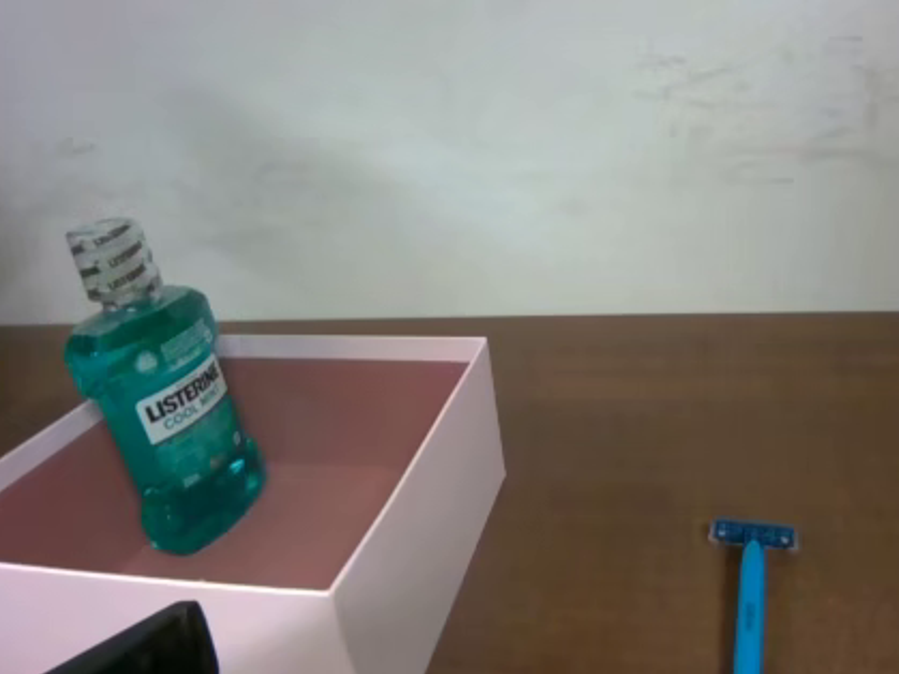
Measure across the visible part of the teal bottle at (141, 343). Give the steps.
Physical size ≈ 17.5 cm
Edges: (86, 226), (229, 527)
Size in pixels = √((229 - 86)² + (527 - 226)²) = 333 px
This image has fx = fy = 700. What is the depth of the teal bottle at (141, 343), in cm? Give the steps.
Depth = focal length · physical size / size in pixels = 700 · 17.5 / 333 = 36.8 cm
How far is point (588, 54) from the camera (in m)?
0.527
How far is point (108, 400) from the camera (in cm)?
33.6
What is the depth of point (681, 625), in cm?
31.3
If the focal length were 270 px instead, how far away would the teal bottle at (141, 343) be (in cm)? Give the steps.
Depth = focal length · physical size / size in pixels = 270 · 17.5 / 333 = 14.2 cm
